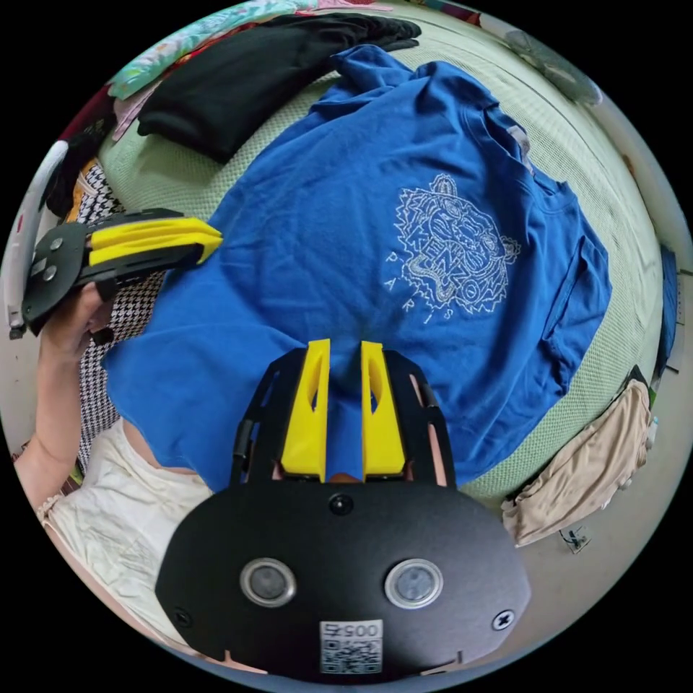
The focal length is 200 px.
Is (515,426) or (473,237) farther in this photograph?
(515,426)

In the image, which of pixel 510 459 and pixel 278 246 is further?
pixel 510 459

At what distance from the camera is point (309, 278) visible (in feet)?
0.528

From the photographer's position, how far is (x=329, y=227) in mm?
149

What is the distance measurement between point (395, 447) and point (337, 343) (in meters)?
0.115

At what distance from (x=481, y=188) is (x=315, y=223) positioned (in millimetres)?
167

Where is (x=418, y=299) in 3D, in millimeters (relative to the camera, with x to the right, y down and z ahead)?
(58, -41, 159)

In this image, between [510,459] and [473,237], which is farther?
[510,459]

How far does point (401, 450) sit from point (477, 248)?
184 mm

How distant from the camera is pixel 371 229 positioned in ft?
0.488

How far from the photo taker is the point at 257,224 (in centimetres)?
15.0

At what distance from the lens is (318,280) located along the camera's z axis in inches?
6.33

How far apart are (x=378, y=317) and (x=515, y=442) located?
0.224 metres

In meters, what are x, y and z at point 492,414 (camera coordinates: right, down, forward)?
(0.147, 0.066, 0.168)

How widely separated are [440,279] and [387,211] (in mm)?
73

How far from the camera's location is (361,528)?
0.039m

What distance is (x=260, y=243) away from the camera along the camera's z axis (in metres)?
0.154

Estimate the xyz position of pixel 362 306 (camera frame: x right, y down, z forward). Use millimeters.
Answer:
(12, -35, 163)

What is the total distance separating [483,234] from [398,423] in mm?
188

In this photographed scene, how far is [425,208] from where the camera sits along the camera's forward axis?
14.5cm

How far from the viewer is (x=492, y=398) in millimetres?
166
